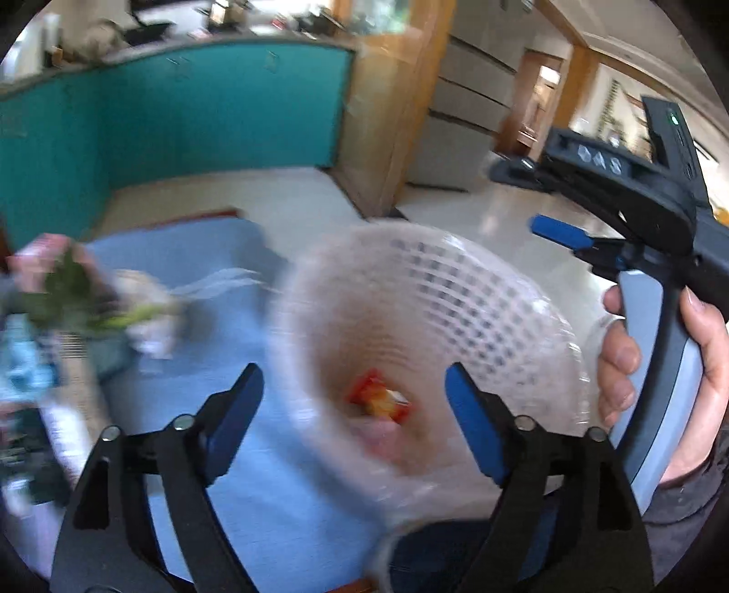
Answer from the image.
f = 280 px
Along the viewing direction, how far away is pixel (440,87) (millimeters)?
1144mm
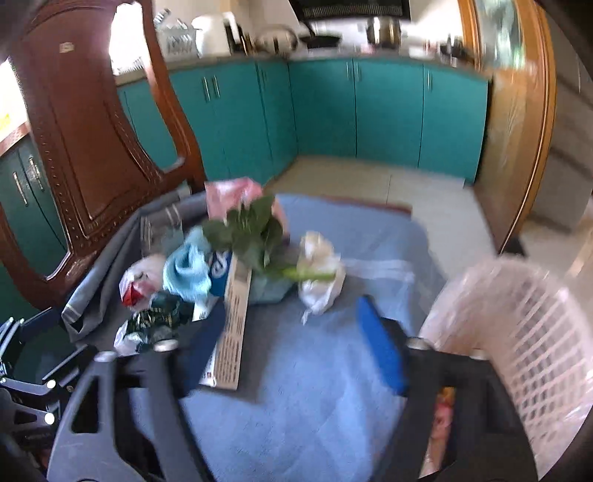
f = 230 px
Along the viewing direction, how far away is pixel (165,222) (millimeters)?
311mm
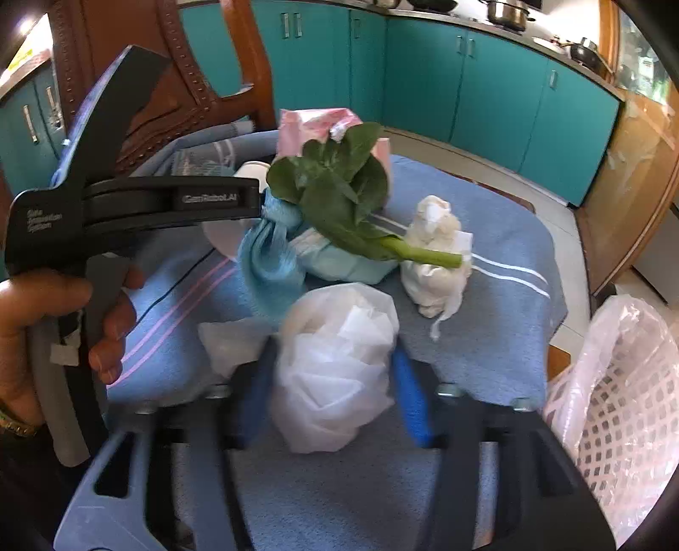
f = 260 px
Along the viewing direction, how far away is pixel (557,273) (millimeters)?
187mm
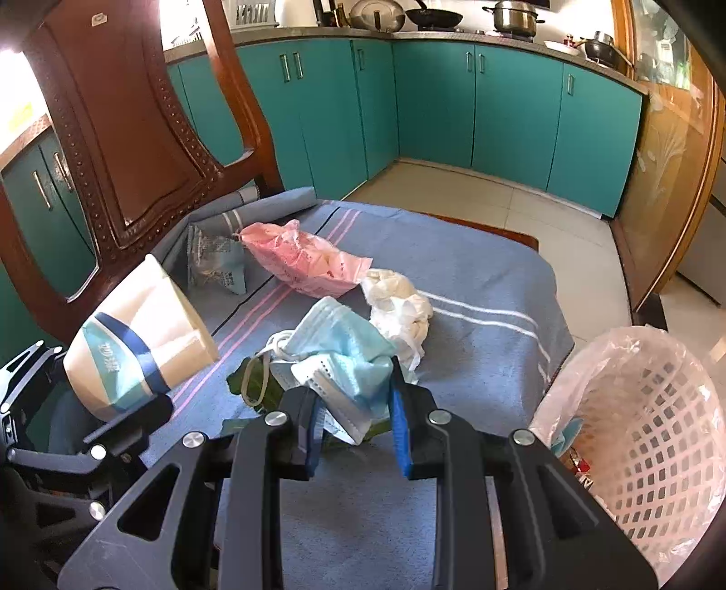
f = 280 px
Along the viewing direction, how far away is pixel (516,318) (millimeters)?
206mm
